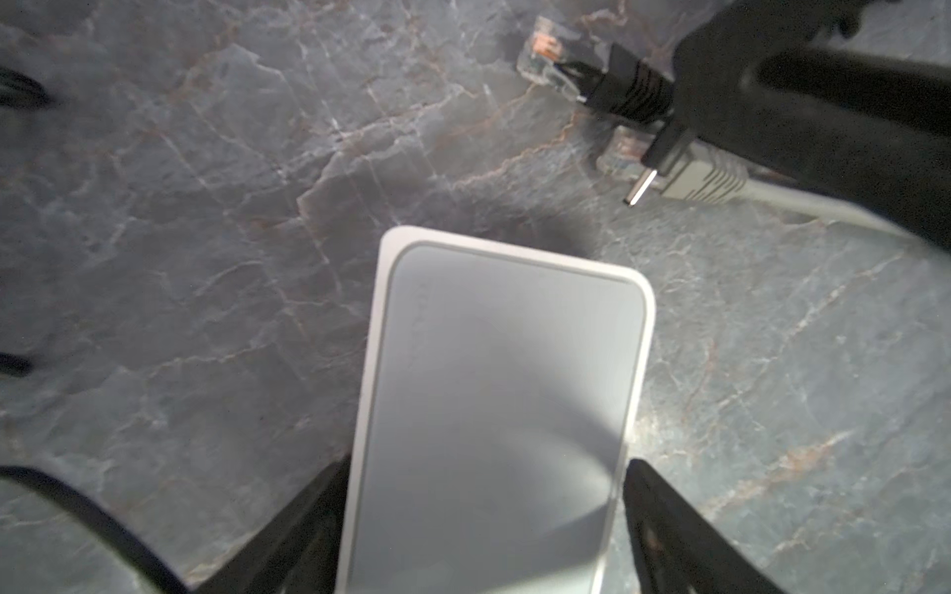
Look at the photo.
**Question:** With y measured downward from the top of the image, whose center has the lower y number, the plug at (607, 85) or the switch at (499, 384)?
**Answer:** the plug

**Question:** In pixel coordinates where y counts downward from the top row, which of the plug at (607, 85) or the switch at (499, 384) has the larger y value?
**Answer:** the switch

